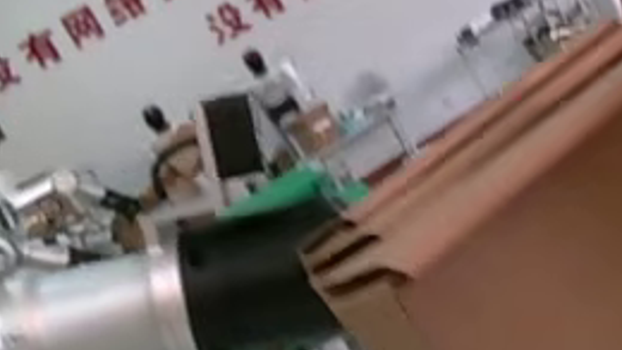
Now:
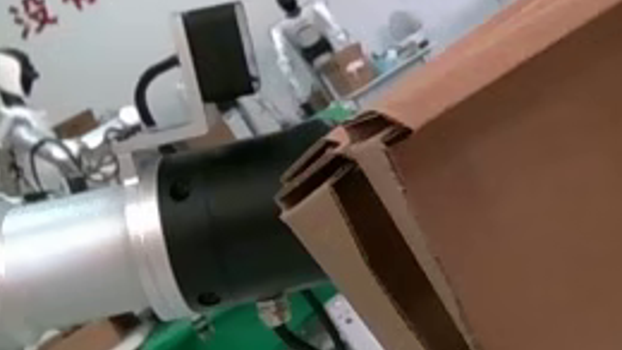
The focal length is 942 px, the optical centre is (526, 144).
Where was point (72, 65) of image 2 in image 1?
[36, 125]
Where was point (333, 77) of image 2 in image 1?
[300, 137]
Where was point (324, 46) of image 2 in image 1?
[290, 106]
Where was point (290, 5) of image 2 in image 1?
[257, 66]
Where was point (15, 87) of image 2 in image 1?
out of view
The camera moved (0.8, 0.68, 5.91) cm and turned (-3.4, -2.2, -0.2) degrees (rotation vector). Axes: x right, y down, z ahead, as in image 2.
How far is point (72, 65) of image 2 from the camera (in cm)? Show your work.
Same point in image 1: (36, 125)
Lens distortion: small
Without the rotation = (36, 125) rotated by (3.4, 2.2, 0.2) degrees = (80, 68)
Parallax in x = 80 - 72 = 8 px, too small to triangulate
Estimated depth ≈ 668.0 cm
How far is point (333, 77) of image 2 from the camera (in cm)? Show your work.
Same point in image 1: (300, 137)
Lens distortion: small
Without the rotation = (300, 137) rotated by (3.4, 2.2, 0.2) degrees = (338, 81)
Parallax in x = 338 - 333 = 5 px, too small to triangulate
Estimated depth ≈ 658.1 cm
